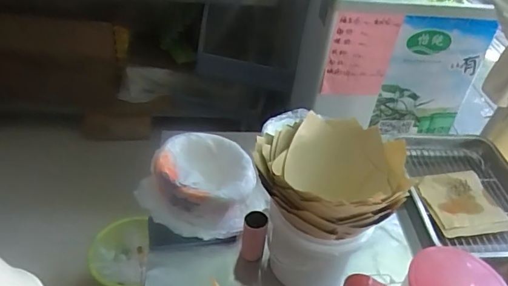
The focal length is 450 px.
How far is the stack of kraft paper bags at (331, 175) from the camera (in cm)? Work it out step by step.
Opposite edges: (258, 174), (408, 175)
Actual size: about 22.3 cm
Size in pixels = sqrt((408 - 258)^2 + (175 - 174)^2) = 150 px
Distance = focal length * actual size / size in pixels = 450 * 22.3 / 150 = 66.9 cm
